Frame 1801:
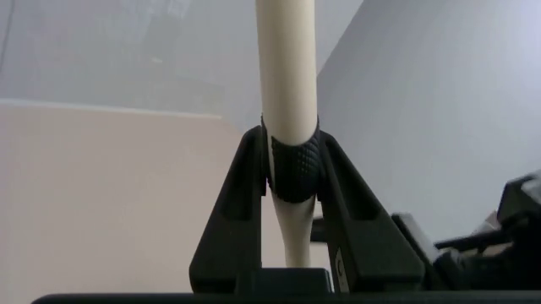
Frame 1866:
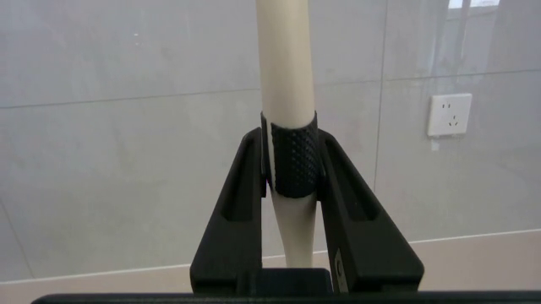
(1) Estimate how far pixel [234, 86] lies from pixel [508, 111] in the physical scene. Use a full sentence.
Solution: A straight line from pixel [508, 111] to pixel [234, 86] would be 23.1 inches long.
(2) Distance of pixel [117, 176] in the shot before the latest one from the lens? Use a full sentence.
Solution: The z-distance from the camera to pixel [117, 176] in the shot before the latest one is 19.2 inches.
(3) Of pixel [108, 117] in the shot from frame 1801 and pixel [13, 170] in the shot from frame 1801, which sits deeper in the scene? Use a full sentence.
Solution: Out of pixel [108, 117] in the shot from frame 1801 and pixel [13, 170] in the shot from frame 1801, the one further from the camera is pixel [108, 117] in the shot from frame 1801.
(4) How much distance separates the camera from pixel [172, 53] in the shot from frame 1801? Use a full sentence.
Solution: The range from the camera to pixel [172, 53] in the shot from frame 1801 is 25.2 inches.
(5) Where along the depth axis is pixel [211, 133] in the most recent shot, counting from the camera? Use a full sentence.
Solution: Pixel [211, 133] in the most recent shot sits 22.6 inches from the camera.
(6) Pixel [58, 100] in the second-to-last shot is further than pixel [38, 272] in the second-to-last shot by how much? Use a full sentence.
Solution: Subtracting the depth of pixel [38, 272] in the second-to-last shot from that of pixel [58, 100] in the second-to-last shot gives 11.0 inches.
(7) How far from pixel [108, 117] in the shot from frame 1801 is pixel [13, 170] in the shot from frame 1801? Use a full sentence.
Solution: The segment joining pixel [13, 170] in the shot from frame 1801 and pixel [108, 117] in the shot from frame 1801 has a length of 10.9 inches.
